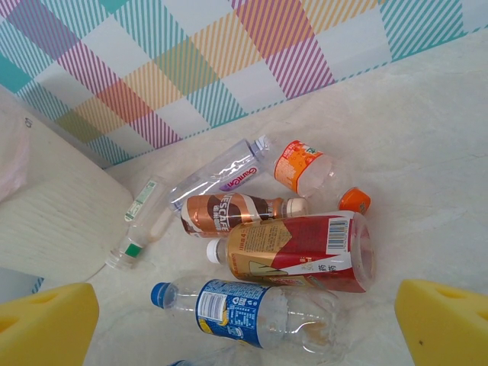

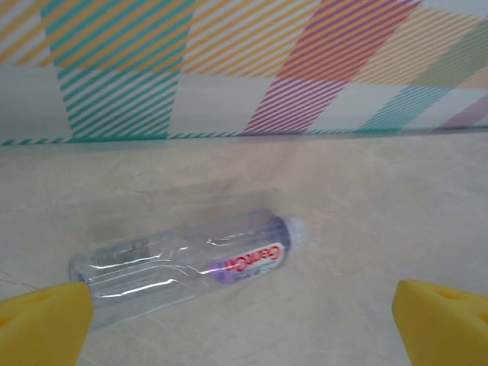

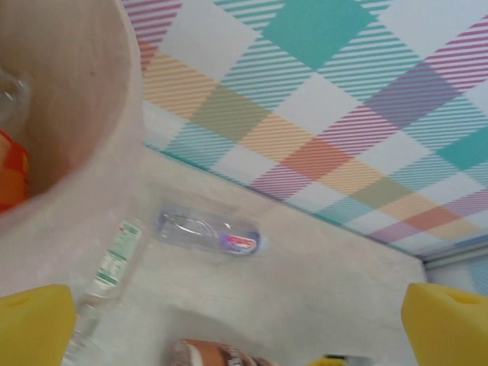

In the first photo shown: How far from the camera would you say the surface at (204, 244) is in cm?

43.6

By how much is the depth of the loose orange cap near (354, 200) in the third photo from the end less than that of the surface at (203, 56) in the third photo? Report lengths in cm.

8.4

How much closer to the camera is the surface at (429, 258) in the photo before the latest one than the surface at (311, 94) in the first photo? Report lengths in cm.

13.4

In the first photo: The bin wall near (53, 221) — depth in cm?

46.1

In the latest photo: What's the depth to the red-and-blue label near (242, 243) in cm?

48.3

